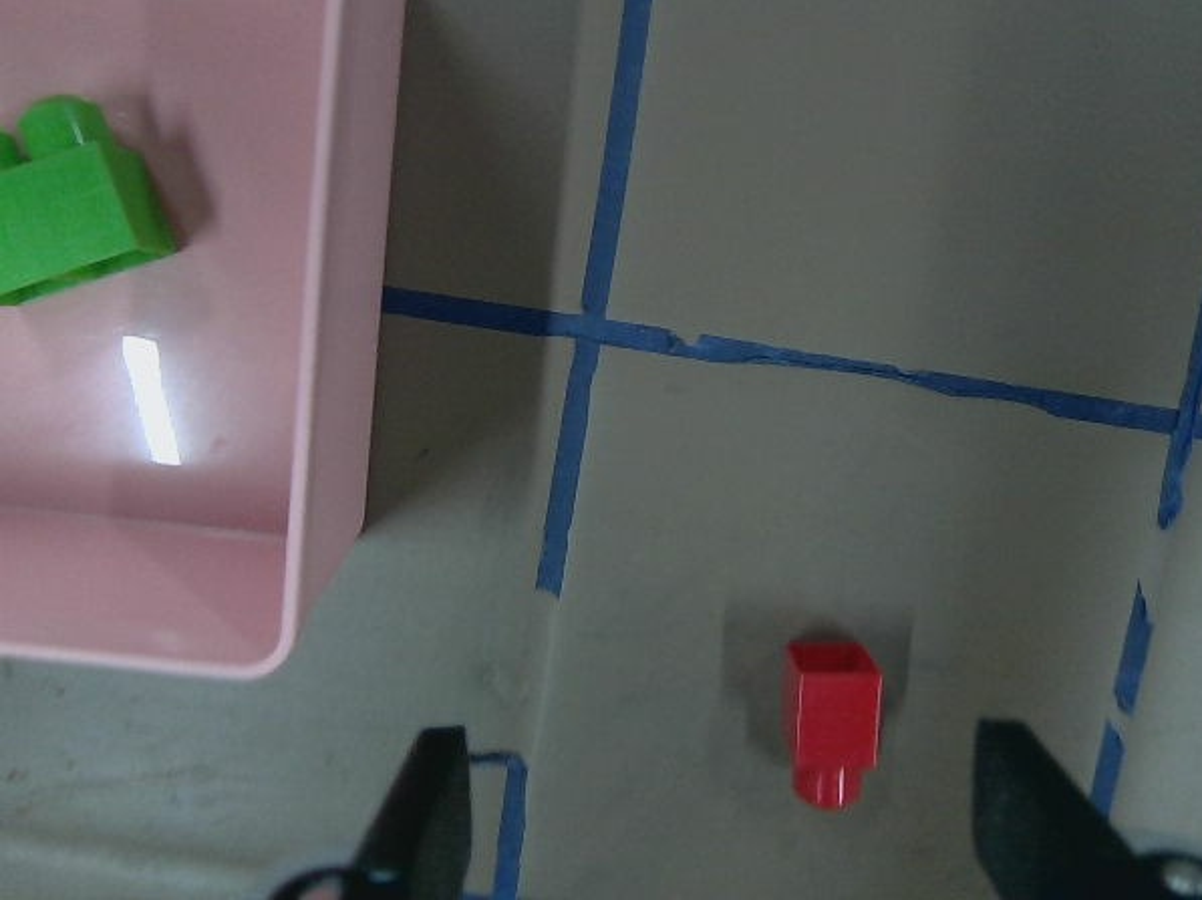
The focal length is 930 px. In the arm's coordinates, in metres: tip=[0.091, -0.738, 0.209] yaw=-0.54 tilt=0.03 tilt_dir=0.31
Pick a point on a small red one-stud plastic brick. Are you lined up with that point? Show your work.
Small red one-stud plastic brick: pixel (834, 677)
Where the gripper would land: (671, 529)
Gap right in the picture ≈ 0.058 m
Gap up in the picture ≈ -0.050 m
Picture right, in the arm's axes = (cos(yaw), sin(yaw)) = (cos(-0.54), sin(-0.54)) = (0.858, -0.514)
Picture up, in the arm's axes = (-sin(yaw), cos(yaw)) = (0.514, 0.858)
Move = gap right · picture right + gap up · picture up = 0.058 · (0.858, -0.514) + (-0.050) · (0.514, 0.858) = (0.024, -0.073) m
Goal = tip + move = (0.091, -0.738) + (0.024, -0.073) = (0.115, -0.811) m
Length of the move = √(0.024² + (-0.073)²) = 0.077 m
Lined up (within 0.02 m)? 0.077 ≥ 0.02, so no
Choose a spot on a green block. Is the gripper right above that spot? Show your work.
Green block: pixel (83, 216)
Where the gripper would land: (671, 529)
Gap right in the picture ≈ -0.197 m
Gap up in the picture ≈ 0.117 m
Picture right, in the arm's axes = (cos(yaw), sin(yaw)) = (cos(-0.54), sin(-0.54)) = (0.858, -0.514)
Picture up, in the arm's axes = (-sin(yaw), cos(yaw)) = (0.514, 0.858)
Move = gap right · picture right + gap up · picture up = -0.197 · (0.858, -0.514) + 0.117 · (0.514, 0.858) = (-0.109, 0.202) m
Goal = tip + move = (0.091, -0.738) + (-0.109, 0.202) = (-0.018, -0.536) m
Length of the move = √((-0.109)² + 0.202²) = 0.230 m
Lined up (within 0.02 m)? 0.230 ≥ 0.02, so no
